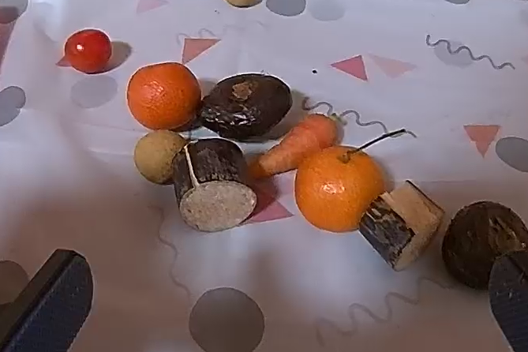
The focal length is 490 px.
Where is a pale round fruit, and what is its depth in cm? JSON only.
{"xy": [160, 154], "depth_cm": 22.3}
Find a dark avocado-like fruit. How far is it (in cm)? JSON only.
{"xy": [245, 105], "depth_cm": 24.1}
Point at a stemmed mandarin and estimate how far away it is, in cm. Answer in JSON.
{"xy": [340, 189], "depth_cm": 20.2}
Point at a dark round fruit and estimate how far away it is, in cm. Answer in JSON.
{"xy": [486, 243], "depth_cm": 18.8}
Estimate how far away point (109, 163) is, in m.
0.23
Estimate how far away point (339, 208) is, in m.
0.20
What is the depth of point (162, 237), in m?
0.21
